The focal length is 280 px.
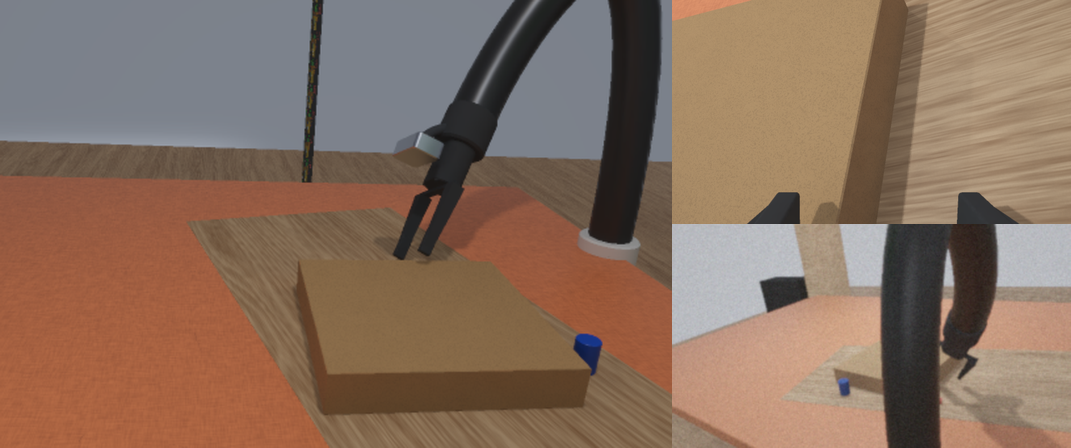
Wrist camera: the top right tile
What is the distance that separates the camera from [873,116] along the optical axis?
0.150 meters

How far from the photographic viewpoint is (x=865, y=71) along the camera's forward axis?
145 millimetres

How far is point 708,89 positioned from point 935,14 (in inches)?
6.70

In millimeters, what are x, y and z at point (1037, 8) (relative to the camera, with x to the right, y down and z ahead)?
(99, -62, 165)

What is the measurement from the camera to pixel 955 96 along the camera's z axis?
16.4cm

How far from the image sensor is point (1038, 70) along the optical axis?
0.494 ft

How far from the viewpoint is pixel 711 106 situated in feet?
0.619

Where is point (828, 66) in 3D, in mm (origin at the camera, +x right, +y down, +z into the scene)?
(-25, -26, 158)

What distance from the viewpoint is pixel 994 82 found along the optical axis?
0.158m

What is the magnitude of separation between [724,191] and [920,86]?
0.424 ft

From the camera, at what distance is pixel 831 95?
0.487 feet

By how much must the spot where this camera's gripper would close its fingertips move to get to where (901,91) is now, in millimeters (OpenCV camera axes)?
(16, -53, 67)

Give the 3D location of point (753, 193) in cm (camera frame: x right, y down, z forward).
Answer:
(-6.1, 4.2, 14.3)

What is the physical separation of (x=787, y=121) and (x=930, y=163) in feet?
0.274

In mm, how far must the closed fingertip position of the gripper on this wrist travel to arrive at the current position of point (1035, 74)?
111

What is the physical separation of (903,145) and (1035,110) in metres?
0.072

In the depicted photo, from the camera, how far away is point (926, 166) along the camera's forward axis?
0.155 metres

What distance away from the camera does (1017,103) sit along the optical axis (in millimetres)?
148

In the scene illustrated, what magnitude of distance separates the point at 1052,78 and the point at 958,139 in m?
0.058

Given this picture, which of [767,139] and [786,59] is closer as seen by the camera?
[767,139]

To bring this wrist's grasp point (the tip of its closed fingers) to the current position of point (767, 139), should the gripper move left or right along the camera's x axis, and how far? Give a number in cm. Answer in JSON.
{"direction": "left", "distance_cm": 6.1}

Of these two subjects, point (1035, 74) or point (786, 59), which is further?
point (786, 59)
